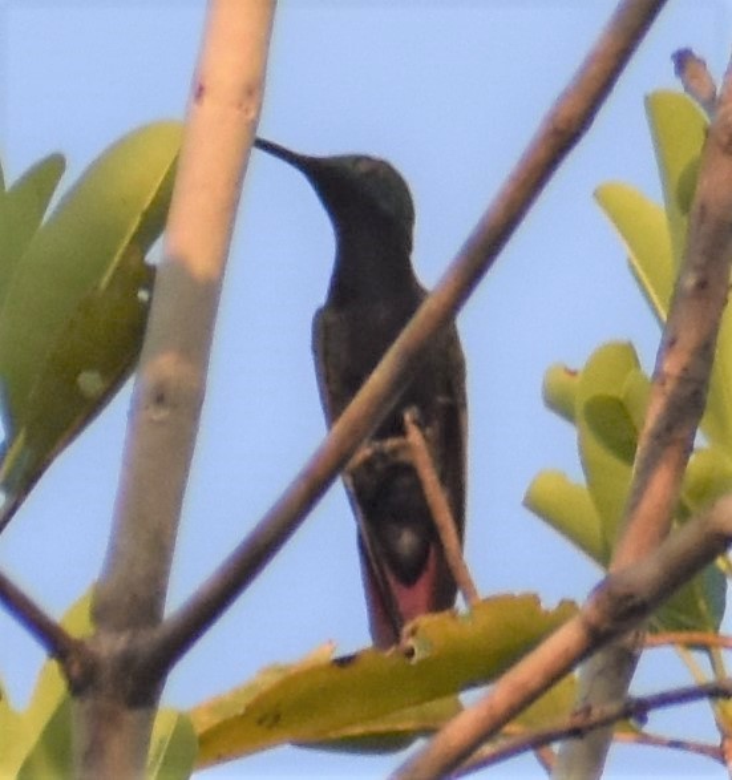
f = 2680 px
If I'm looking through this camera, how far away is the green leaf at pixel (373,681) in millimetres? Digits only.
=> 514
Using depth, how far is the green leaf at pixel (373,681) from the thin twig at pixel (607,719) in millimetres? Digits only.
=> 56
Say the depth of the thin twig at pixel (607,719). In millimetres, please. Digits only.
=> 475
